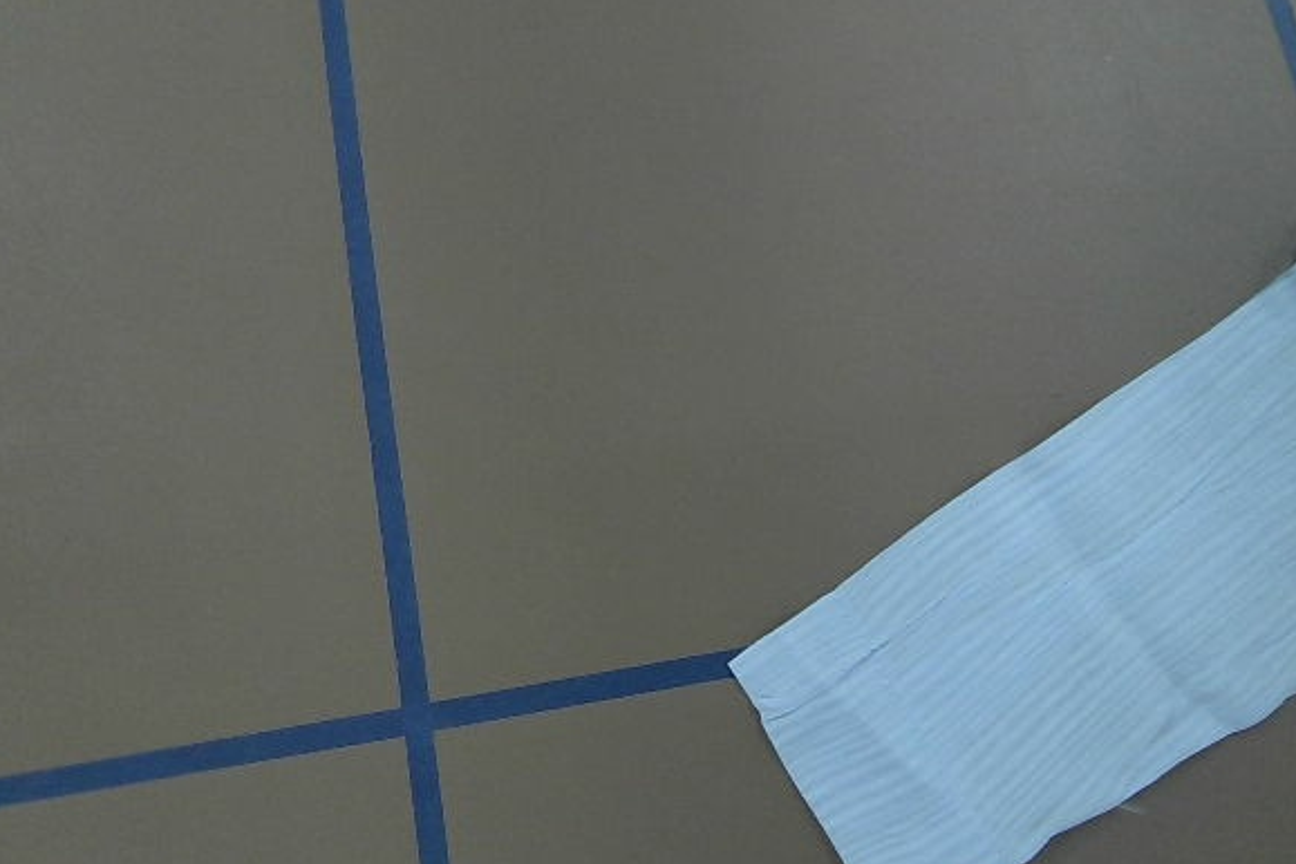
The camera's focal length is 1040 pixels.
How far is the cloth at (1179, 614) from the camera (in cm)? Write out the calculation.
Real size: about 12.7 cm
Opposite edges: (1046, 441), (1261, 720)
Size in pixels = sqrt((1261 - 1046)^2 + (720 - 441)^2) = 352 px
Depth = focal length * real size / size in pixels = 1040 * 12.7 / 352 = 37.5 cm
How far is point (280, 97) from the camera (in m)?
0.421
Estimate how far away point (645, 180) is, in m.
0.420
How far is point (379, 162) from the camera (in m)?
0.417
